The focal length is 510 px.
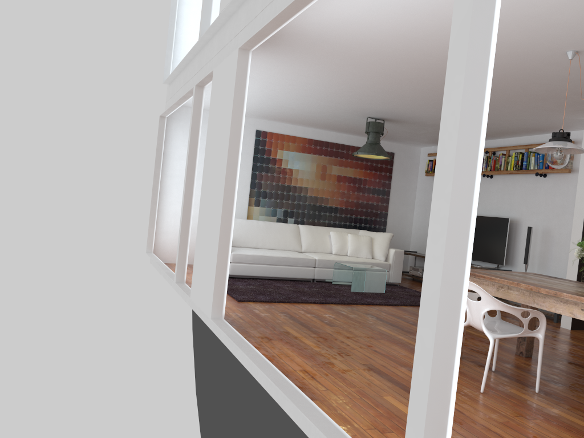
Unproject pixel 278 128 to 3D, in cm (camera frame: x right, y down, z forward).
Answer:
(-24, -154, 863)

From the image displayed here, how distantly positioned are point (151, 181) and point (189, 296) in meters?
5.16

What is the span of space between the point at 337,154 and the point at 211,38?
13.9 ft

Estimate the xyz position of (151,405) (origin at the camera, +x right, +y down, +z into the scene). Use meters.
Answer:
(-2.19, 2.92, 7.90)

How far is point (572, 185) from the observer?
22.1 ft

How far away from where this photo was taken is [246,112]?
795 cm

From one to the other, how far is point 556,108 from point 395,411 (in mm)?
4326

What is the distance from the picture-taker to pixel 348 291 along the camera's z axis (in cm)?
698

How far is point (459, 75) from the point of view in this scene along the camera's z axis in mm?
1522

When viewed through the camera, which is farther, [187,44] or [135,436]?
[187,44]

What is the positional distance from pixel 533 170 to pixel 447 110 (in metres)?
6.30

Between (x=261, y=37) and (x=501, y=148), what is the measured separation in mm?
5386

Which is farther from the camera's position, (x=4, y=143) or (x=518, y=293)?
(x=4, y=143)

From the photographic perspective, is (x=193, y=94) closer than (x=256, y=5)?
No

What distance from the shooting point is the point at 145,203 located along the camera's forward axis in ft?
30.5

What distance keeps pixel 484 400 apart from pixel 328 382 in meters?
1.00

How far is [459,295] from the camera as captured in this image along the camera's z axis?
1.55 m

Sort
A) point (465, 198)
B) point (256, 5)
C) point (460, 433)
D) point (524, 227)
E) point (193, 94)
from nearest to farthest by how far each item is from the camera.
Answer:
point (465, 198)
point (460, 433)
point (256, 5)
point (193, 94)
point (524, 227)

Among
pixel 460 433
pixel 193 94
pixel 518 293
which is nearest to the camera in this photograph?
pixel 460 433

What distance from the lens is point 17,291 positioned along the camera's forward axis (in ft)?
24.5

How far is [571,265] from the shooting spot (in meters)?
6.04

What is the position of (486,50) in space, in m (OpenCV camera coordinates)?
(0.59, -0.51, 1.53)

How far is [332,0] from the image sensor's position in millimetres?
3413
